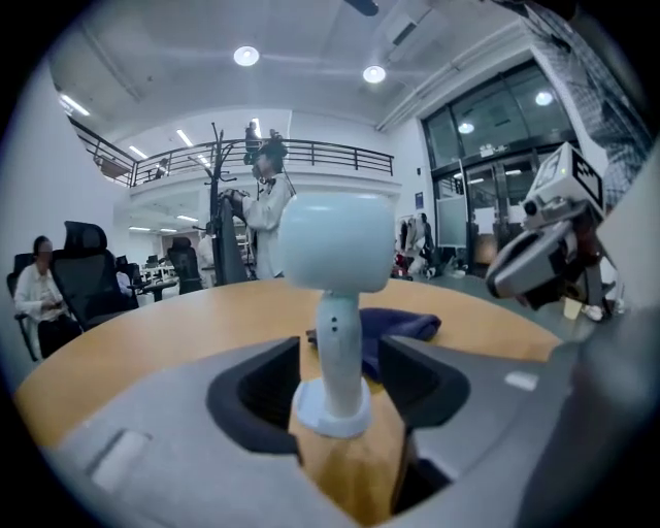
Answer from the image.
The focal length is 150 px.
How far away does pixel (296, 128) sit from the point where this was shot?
308 centimetres
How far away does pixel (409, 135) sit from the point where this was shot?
324 centimetres
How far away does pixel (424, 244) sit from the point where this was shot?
330 centimetres
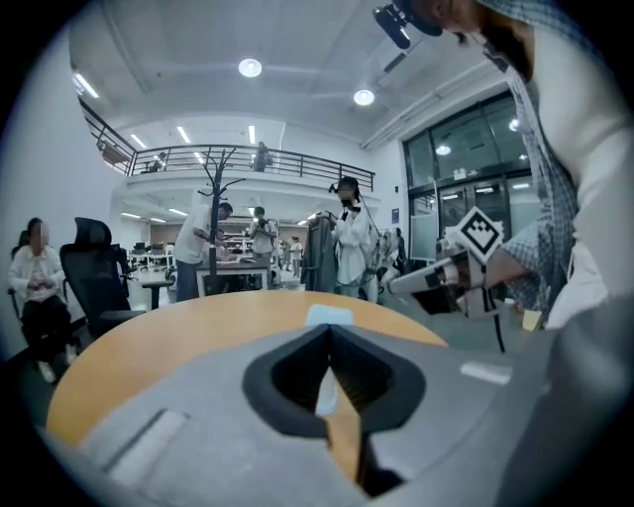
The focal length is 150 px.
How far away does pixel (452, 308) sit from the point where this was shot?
18 centimetres
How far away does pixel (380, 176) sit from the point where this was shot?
423 centimetres
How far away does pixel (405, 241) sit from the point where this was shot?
365 centimetres
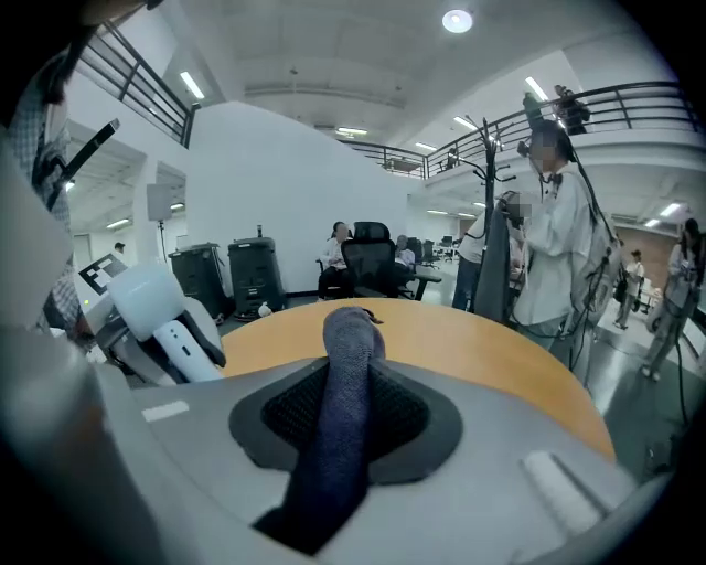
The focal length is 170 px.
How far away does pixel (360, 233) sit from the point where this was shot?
117 centimetres
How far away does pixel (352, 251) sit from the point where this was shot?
116 centimetres
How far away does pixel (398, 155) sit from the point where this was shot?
383 centimetres
